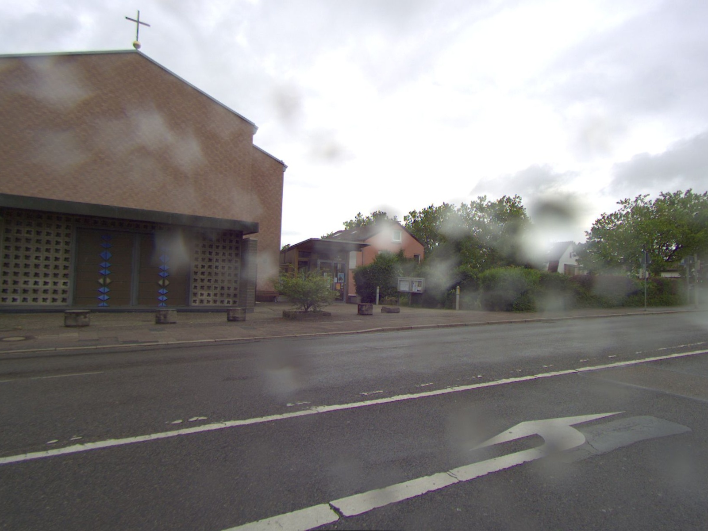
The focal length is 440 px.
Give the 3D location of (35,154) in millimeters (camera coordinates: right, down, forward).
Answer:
(-14120, -4715, 19357)

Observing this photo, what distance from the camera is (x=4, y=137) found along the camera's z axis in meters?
18.8

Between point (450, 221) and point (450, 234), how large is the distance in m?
1.43

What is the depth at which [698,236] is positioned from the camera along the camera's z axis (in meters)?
45.7

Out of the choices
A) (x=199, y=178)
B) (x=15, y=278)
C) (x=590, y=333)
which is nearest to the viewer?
(x=590, y=333)

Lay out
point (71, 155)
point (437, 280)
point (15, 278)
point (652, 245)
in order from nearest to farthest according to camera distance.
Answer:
point (15, 278) < point (71, 155) < point (437, 280) < point (652, 245)

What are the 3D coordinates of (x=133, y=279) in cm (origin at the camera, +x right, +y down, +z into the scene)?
(-924, 57, 1828)

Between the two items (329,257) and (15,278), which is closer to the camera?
(15,278)

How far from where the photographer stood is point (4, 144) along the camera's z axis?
18.8m

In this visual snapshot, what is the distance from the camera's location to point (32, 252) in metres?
16.4

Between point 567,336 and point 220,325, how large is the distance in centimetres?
936

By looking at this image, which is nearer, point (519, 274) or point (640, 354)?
point (640, 354)

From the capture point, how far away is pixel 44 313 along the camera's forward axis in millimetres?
14721

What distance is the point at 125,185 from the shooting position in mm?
21273

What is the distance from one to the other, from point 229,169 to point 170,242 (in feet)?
21.7

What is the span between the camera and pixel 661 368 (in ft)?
23.3

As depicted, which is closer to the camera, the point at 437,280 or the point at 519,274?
the point at 519,274

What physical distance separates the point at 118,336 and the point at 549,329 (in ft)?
38.1

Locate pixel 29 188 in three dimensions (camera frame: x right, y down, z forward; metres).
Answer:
(-14.26, -3.25, 19.23)

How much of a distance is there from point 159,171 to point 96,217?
538cm

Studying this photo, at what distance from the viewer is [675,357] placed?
26.4 feet

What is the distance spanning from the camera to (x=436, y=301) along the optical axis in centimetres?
2455

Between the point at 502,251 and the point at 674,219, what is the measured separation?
19035 millimetres
